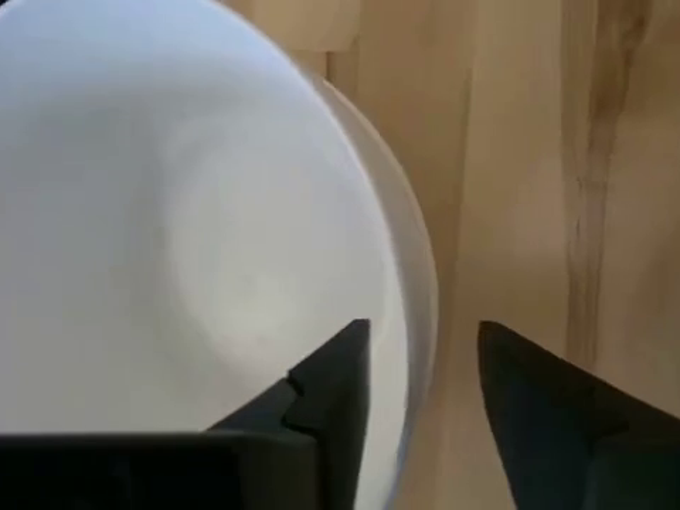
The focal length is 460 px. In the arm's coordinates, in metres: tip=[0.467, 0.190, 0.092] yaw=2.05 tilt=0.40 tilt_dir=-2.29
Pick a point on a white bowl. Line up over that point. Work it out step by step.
White bowl: at (173, 213)
Spot straight below the gripper: (438, 311)
Error right in the picture ~ -0.100 m
Error up in the picture ~ 0.038 m
Picture right, in the arm's axes = (cos(yaw), sin(yaw)) = (cos(2.05), sin(2.05)) = (-0.461, 0.887)
Picture up, in the arm's axes = (-sin(yaw), cos(yaw)) = (-0.887, -0.461)
Move = error right * picture right + error up * picture up = -0.100 * (-0.461, 0.887) + 0.038 * (-0.887, -0.461) = (0.012, -0.106) m
Target = tip + move = (0.467, 0.190) + (0.012, -0.106) = (0.479, 0.084) m
Length of the move = sqrt(0.012**2 + (-0.106)**2) = 0.107 m
Lined up before moving (within 0.02 m)? 0.107 >= 0.02, so no
